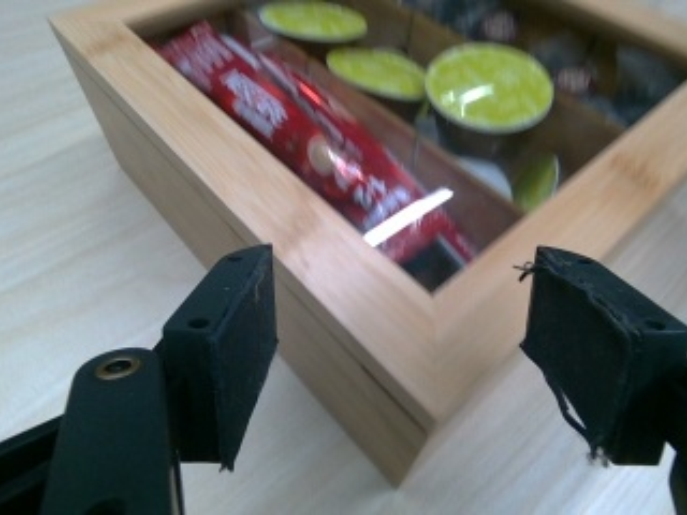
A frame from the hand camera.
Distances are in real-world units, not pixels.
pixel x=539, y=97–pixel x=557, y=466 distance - 15 centimeters
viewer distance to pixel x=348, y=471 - 18 centimeters
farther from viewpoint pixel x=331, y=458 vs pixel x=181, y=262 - pixel x=181, y=262
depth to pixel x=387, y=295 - 12 centimeters
